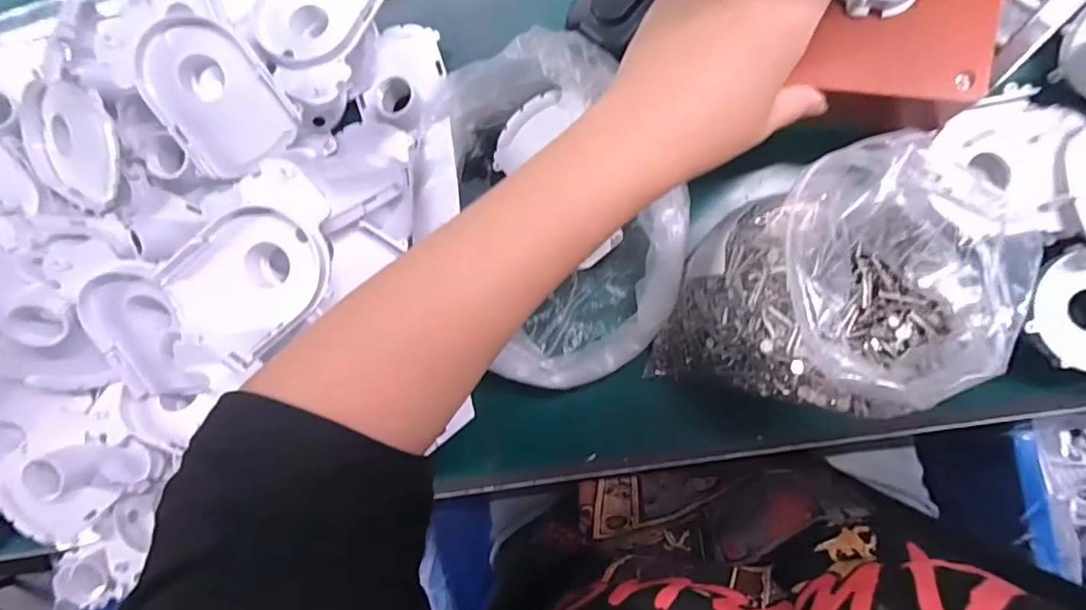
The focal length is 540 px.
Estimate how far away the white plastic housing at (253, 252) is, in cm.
27.4
